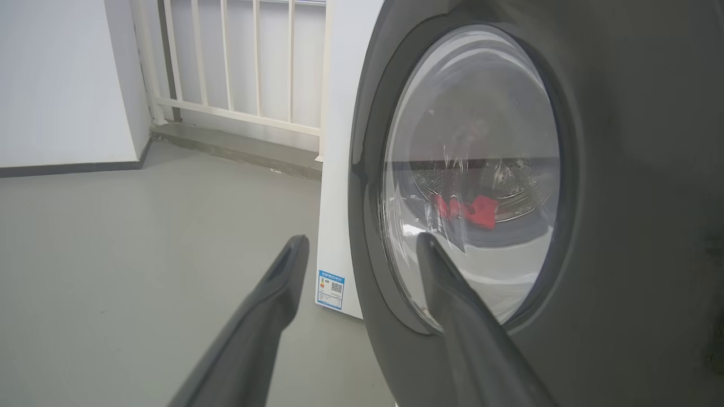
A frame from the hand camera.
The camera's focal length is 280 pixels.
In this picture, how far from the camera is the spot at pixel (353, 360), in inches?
23.4 inches
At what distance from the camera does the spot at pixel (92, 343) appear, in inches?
22.0 inches
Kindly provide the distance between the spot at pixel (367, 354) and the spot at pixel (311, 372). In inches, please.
4.9 inches
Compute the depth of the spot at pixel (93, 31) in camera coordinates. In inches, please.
40.4 inches
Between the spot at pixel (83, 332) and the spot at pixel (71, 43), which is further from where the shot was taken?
the spot at pixel (71, 43)
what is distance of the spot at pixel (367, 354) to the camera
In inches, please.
24.0 inches
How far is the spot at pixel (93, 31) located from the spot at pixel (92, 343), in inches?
47.3 inches
